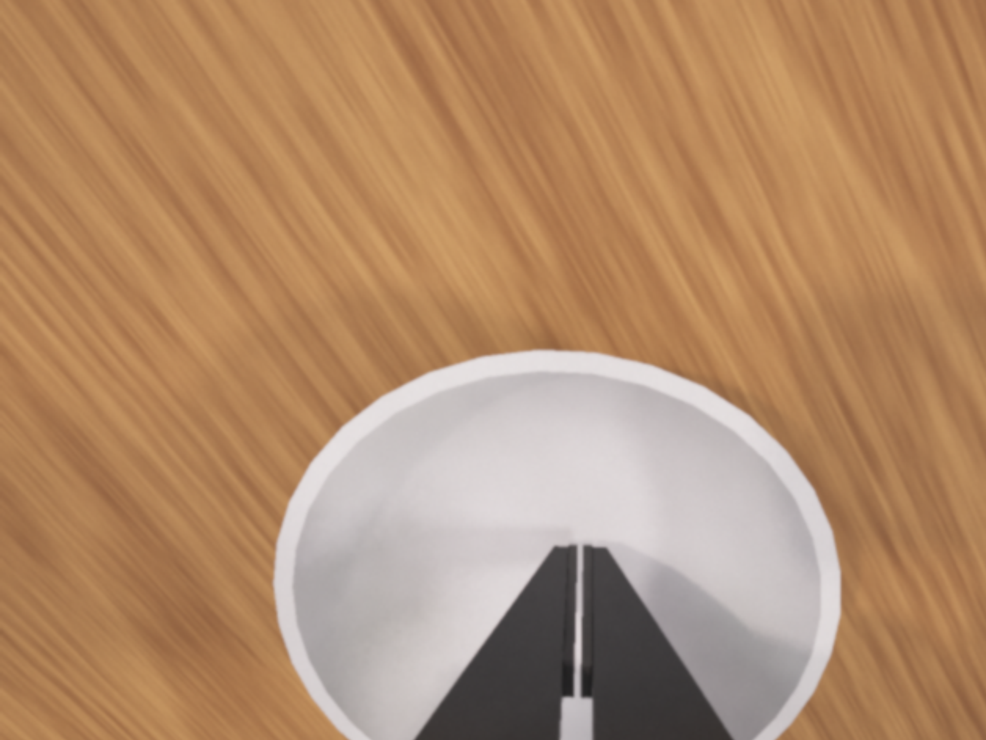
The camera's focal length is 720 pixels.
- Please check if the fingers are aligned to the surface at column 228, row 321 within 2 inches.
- No
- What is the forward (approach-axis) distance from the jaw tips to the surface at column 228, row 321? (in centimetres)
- 1.1 centimetres
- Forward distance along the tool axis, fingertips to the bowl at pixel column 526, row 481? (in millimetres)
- 6 millimetres
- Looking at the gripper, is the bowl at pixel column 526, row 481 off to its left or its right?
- Left
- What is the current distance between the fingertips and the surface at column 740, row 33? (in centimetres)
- 9.5 centimetres
